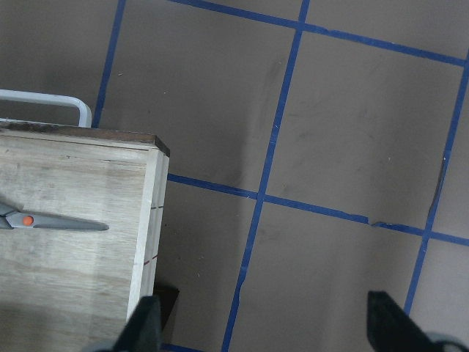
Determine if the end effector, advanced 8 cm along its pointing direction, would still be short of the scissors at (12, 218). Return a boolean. True
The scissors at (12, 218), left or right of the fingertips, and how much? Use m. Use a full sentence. The lateral shift required before the jaws line up with the scissors at (12, 218) is 0.248 m to the left.
